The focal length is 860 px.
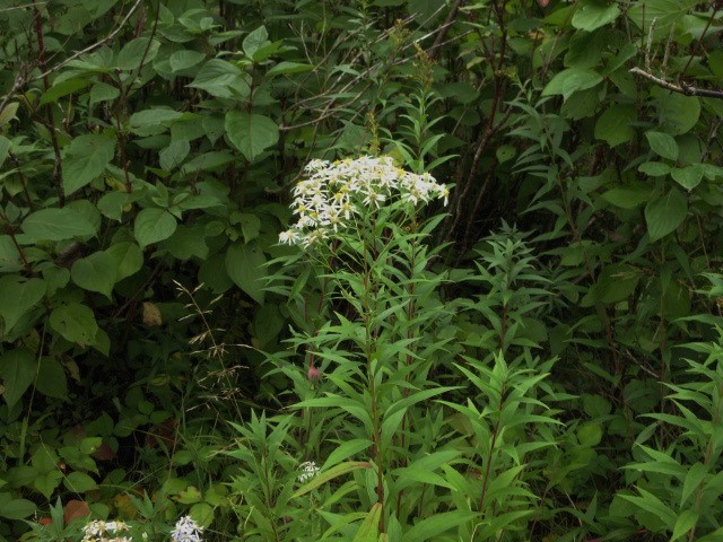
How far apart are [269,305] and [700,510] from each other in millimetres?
1626

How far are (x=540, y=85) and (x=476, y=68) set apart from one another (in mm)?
659

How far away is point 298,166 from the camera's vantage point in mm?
3246

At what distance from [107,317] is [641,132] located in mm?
2007

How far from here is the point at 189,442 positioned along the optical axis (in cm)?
283

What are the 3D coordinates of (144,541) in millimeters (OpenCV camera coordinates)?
(-560, 697, 2217)

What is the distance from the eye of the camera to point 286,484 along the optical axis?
198 cm

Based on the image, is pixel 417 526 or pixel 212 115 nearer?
pixel 417 526

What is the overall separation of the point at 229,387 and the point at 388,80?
1.24 meters

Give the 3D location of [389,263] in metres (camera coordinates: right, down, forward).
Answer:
(0.08, -0.02, 2.37)

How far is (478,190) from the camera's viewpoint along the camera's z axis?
3836 millimetres

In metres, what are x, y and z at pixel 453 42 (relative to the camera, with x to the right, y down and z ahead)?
(0.37, -0.92, 3.46)

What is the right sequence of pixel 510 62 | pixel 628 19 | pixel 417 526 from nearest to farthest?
pixel 417 526, pixel 628 19, pixel 510 62

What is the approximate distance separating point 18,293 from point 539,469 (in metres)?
1.65

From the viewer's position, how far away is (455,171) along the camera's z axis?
3.71 m

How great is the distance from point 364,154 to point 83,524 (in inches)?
55.9

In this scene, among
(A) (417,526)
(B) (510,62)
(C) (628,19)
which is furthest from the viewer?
(B) (510,62)

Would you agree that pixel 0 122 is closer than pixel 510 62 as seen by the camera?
Yes

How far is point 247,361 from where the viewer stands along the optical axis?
130 inches

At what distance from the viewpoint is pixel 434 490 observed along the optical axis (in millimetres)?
2135

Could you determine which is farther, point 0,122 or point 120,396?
point 120,396

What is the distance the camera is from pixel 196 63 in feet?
9.59

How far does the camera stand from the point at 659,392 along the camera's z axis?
8.91 feet
